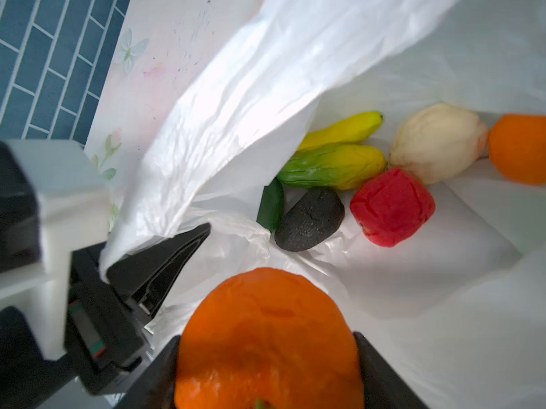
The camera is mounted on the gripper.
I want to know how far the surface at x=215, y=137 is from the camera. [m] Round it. 0.07
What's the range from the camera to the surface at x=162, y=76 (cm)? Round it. 48
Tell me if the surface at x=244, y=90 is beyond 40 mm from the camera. Yep
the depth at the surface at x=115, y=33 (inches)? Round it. 24
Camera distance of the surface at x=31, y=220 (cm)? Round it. 7
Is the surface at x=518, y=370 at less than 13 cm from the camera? Nope
